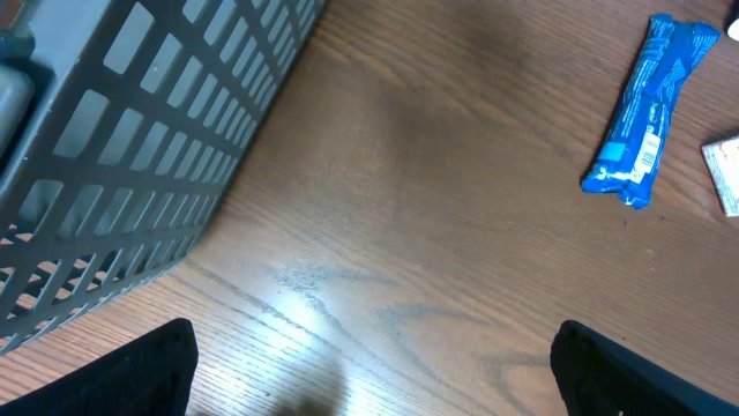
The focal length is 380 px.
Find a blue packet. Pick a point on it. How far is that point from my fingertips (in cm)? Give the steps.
Where the fingertips would meet: pixel (368, 341), depth ≈ 9.5 cm
Blue packet: pixel (678, 44), depth ≈ 36.6 cm
Ahead = object depth − fingertip depth = 36.6 − 9.5 = 27.1 cm
Right of the fingertips ≈ 30.4 cm
Down from the fingertips ≈ -19.6 cm
Straight-line distance = √(ahead² + right² + down²) = √(27.1² + 30.4² + (-19.6)²) = 45.2 cm
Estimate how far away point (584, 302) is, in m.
0.37
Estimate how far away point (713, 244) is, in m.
0.38
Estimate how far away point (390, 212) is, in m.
0.37
